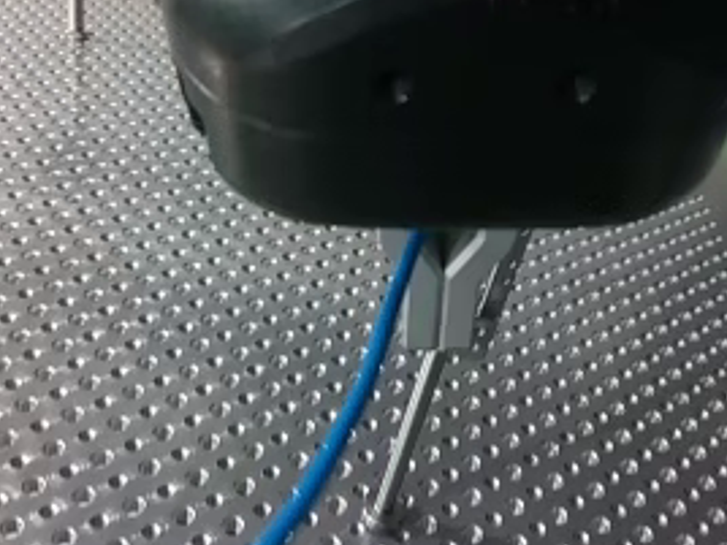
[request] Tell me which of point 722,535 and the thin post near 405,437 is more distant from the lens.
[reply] Point 722,535
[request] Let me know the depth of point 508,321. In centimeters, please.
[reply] 47.7 centimeters
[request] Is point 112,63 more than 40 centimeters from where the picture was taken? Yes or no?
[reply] Yes
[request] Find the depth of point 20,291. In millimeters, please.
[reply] 418 millimeters
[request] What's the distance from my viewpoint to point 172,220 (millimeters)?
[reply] 494 millimeters
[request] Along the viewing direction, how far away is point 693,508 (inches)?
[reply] 15.3 inches
